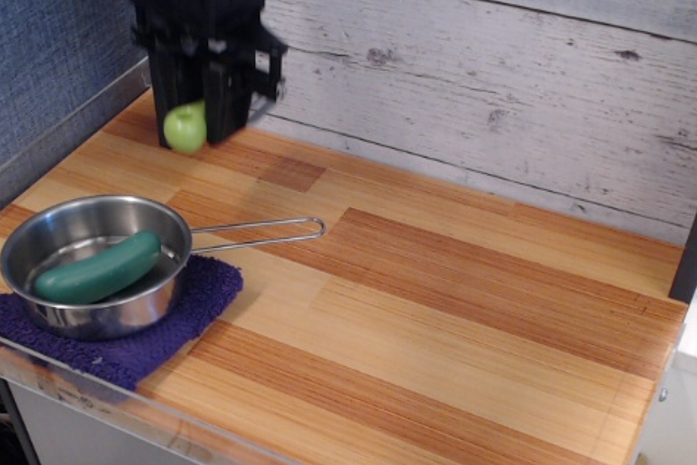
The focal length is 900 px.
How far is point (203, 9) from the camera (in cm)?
45.7
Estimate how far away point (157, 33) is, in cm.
50.1
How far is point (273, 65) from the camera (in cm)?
46.4
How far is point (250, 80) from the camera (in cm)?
47.5
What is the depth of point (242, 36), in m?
0.464
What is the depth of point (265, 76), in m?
0.471
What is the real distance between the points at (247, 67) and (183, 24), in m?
0.039
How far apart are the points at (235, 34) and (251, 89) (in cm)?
2.9
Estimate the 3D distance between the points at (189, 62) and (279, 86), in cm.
5.7
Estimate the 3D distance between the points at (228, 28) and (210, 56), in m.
0.021
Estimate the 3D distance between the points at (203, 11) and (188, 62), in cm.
4.2
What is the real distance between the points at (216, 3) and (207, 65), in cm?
3.8
